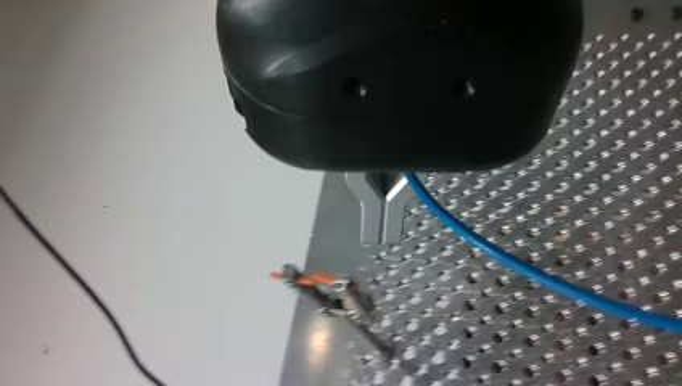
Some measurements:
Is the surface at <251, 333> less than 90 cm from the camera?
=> yes
